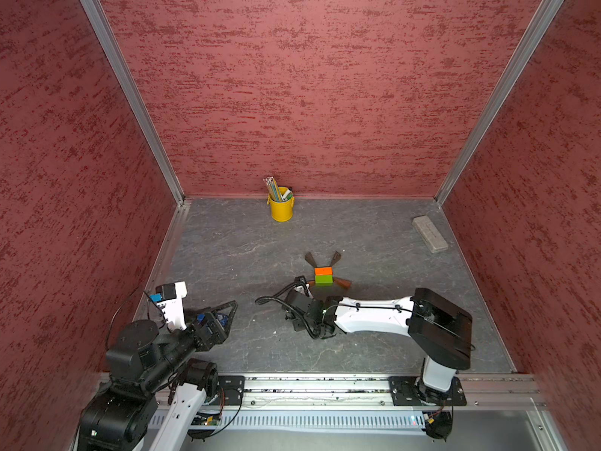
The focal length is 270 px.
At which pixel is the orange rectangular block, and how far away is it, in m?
(319, 271), 0.972 m
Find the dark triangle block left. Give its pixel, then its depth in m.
(309, 257), 1.013 m
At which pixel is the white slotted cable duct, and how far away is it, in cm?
(410, 419), 72.0 cm
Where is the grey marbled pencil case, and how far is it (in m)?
(426, 230), 1.086 m
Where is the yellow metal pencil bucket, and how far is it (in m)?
(281, 211), 1.119 m
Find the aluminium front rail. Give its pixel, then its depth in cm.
(261, 391), 76.5 cm
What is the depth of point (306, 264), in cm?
102.2
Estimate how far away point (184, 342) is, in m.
0.50
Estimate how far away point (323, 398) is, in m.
0.74
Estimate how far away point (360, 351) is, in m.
0.83
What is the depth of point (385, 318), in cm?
51.8
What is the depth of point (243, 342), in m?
0.84
